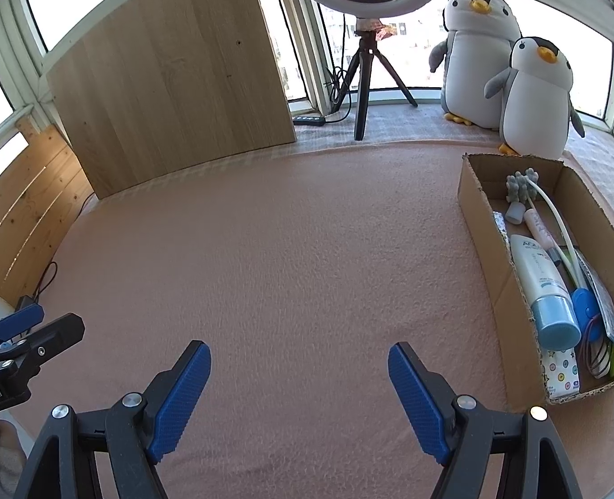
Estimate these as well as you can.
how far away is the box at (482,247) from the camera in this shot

23.1 cm.

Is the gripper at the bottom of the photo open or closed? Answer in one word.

Open

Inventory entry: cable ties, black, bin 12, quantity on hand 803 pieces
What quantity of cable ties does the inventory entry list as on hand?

The entry lists 803 pieces on hand.

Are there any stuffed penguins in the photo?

Yes, there are stuffed penguins near the window.

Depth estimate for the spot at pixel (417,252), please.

26.8 cm.

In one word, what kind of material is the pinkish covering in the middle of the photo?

Fabric

